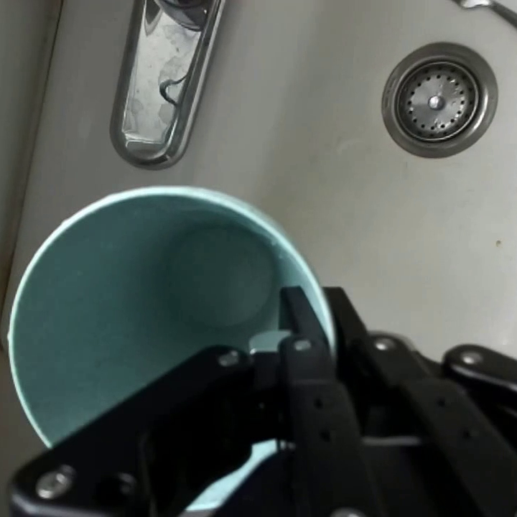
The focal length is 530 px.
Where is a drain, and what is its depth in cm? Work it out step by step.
Pixel: (440, 88)
Edges: (386, 87), (493, 114)
Size in the image = √((493 − 386)² + (114 − 87)²) = 110 px
Actual size ≈ 11.3 cm
Distance = focal length × actual size ÷ size in the image = 530 × 11.3 ÷ 110 = 54.4 cm
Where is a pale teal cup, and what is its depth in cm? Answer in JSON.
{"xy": [156, 275], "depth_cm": 24.1}
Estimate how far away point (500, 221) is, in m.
0.56
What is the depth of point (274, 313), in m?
0.26
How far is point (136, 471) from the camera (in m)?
0.09
